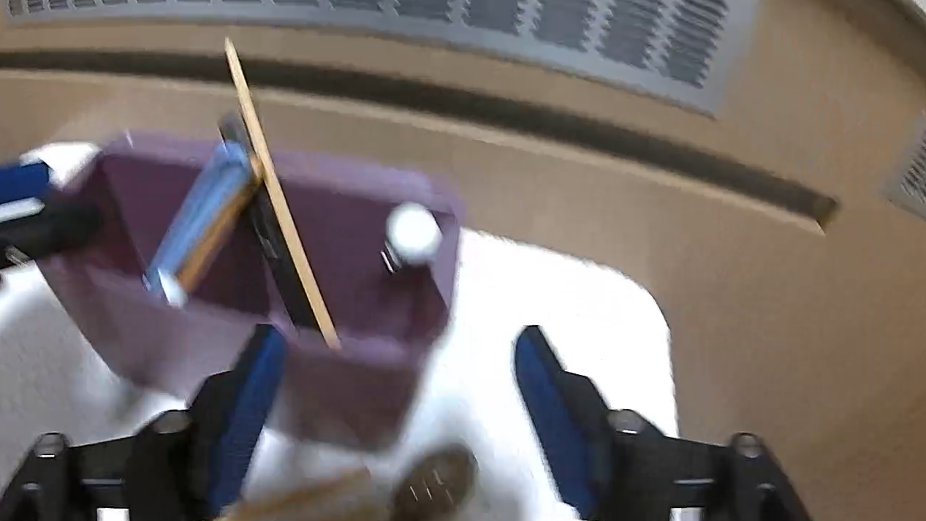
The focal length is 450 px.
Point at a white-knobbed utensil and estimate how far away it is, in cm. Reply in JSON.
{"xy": [411, 233], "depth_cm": 17.6}
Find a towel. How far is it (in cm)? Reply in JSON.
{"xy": [583, 324], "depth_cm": 26.0}
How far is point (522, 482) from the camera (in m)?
0.185
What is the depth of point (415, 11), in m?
0.231
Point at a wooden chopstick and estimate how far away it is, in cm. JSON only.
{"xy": [276, 193], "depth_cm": 17.7}
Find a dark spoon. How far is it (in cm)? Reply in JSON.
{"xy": [400, 507], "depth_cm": 17.3}
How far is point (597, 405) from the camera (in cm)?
8.1
